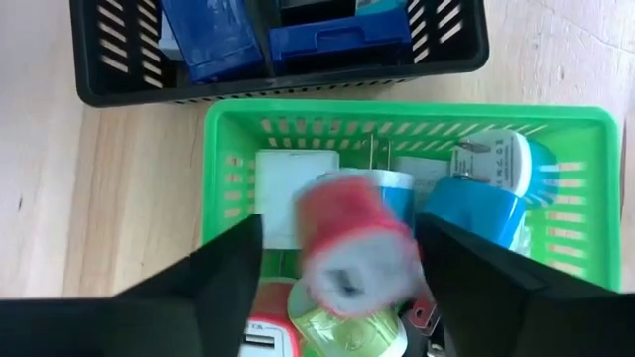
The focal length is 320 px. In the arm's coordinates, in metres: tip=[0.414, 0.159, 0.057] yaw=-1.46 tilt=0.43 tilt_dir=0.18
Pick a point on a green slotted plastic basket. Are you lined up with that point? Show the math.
Green slotted plastic basket: at (250, 124)
Where the gripper would land: (347, 231)
Offset right in the image ≈ -0.038 m
Offset up in the image ≈ 0.040 m
Image right, in the arm's axes = (cos(yaw), sin(yaw)) = (cos(-1.46), sin(-1.46)) = (0.111, -0.994)
Image up, in the arm's axes = (-sin(yaw), cos(yaw)) = (0.994, 0.111)
Move = offset right × image right + offset up × image up = -0.038 × (0.111, -0.994) + 0.040 × (0.994, 0.111) = (0.036, 0.042) m
New position = tip + move = (0.414, 0.159) + (0.036, 0.042) = (0.450, 0.201) m
Distance to move = √(0.036² + 0.042²) = 0.055 m
Lined up (within 0.02 m)? 0.055 ≥ 0.02, so no
